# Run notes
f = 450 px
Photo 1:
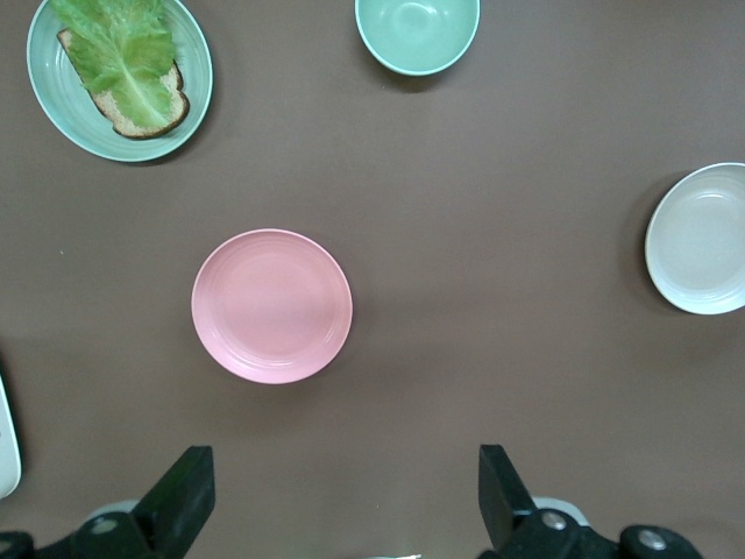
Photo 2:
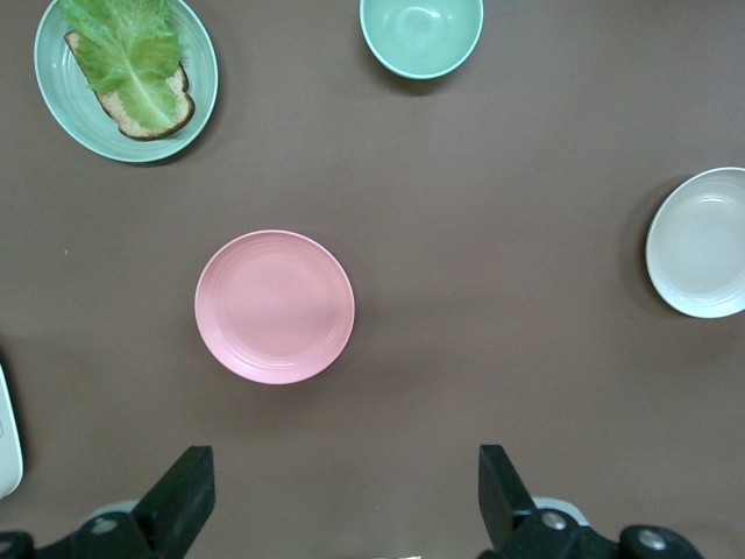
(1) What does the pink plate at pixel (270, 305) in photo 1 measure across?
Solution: 0.200 metres
